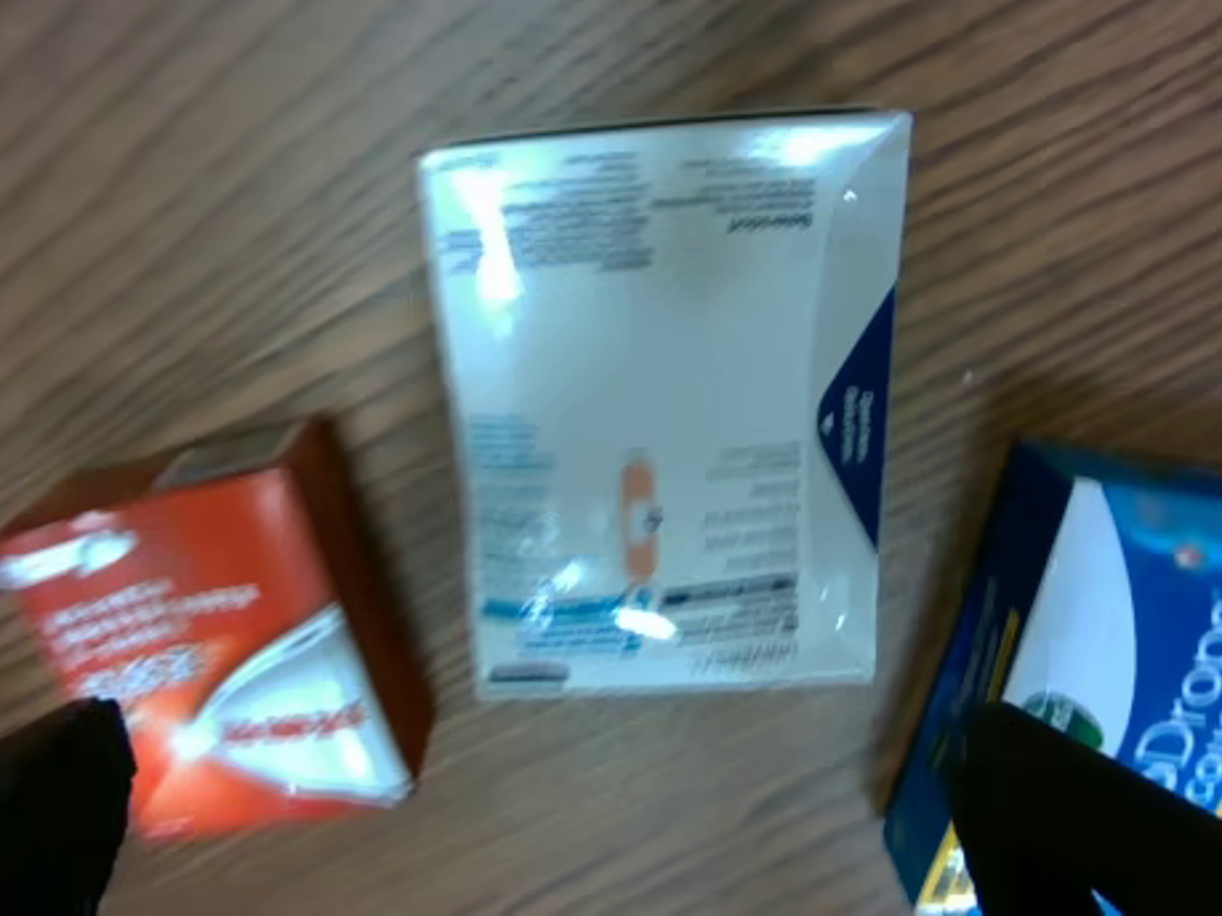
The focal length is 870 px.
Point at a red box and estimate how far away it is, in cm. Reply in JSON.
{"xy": [190, 571], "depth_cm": 18.2}
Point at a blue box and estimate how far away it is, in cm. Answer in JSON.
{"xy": [1170, 621], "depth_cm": 17.0}
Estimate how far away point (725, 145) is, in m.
0.141
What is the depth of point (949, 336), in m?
0.182
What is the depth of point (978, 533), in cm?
19.7
